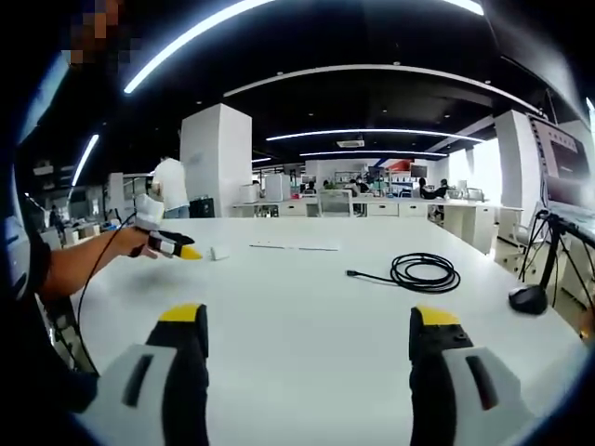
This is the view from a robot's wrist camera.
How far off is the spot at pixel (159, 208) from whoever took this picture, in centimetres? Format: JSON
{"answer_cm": 35.1}
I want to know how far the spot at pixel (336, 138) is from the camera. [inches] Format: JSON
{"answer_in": 215.4}
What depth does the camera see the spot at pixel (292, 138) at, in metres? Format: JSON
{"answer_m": 5.592}
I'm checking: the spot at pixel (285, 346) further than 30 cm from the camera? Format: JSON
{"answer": false}
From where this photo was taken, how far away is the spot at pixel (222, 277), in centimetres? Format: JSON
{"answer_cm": 39.5}
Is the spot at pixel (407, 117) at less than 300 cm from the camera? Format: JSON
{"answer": false}
